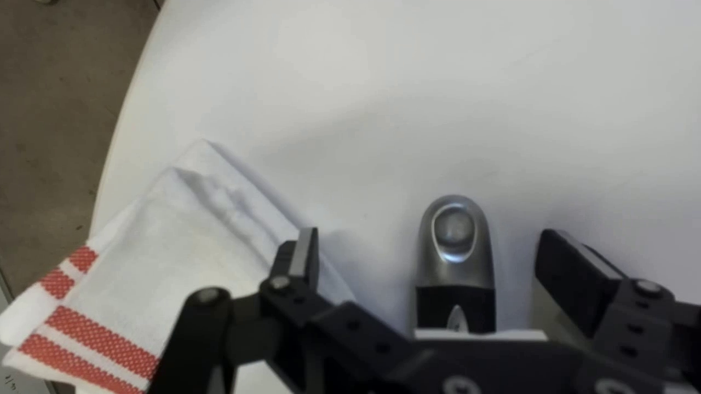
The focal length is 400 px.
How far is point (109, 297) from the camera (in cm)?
17.4
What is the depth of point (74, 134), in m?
1.157
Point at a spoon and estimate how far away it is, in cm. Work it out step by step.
Location: (456, 262)
Edge pixels: (418, 263), (492, 263)
Apparent size = 492 - 418 = 74 px
Real size ~ 2.8 cm
Depth = focal length * real size / apparent size = 400 * 2.8 / 74 = 15.1 cm
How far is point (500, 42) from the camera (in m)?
0.159
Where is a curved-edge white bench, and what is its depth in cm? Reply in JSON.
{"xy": [438, 110], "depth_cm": 16.8}
